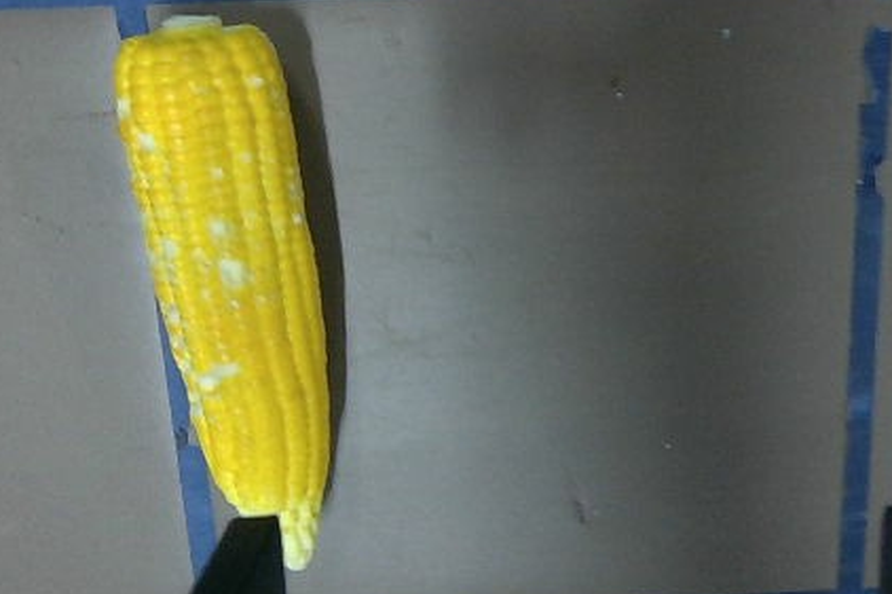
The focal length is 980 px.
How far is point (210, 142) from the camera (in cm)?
27.4
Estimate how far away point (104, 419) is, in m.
0.35
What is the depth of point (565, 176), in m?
0.33
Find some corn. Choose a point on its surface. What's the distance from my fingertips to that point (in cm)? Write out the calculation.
Where the fingertips would meet: pixel (574, 535), depth ≈ 16.0 cm
Corn: pixel (203, 110), depth ≈ 27.2 cm
Forward = object depth - fingertip depth = 27.2 - 16.0 = 11.2 cm
Right of the fingertips ≈ -9.4 cm
Down from the fingertips ≈ -7.8 cm
Straight-line distance = √(forward² + right² + down²) = √(11.2² + (-9.4)² + (-7.8)²) = 16.6 cm
